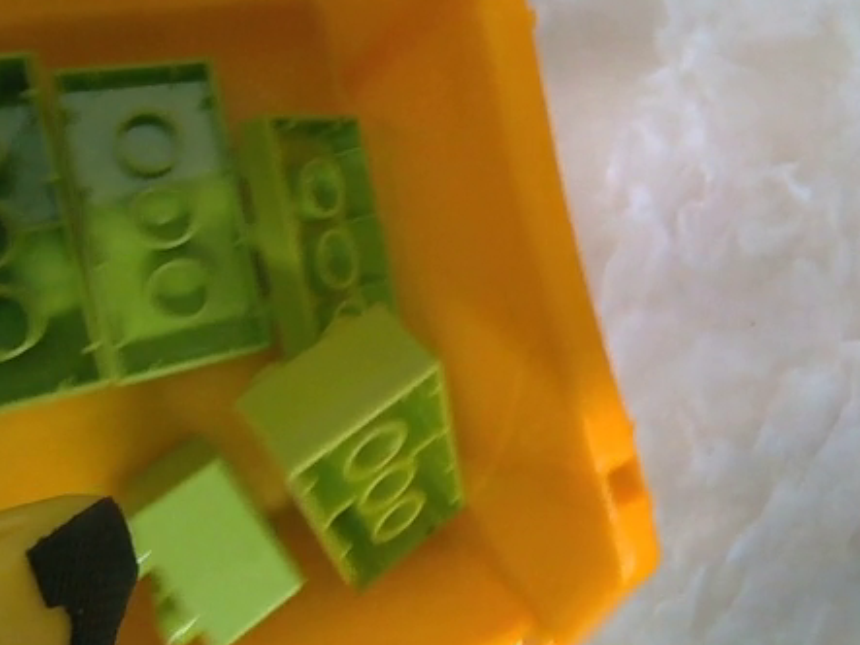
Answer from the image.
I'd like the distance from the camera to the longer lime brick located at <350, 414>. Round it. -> About 14 centimetres.
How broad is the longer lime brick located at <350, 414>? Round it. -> About 3 centimetres.
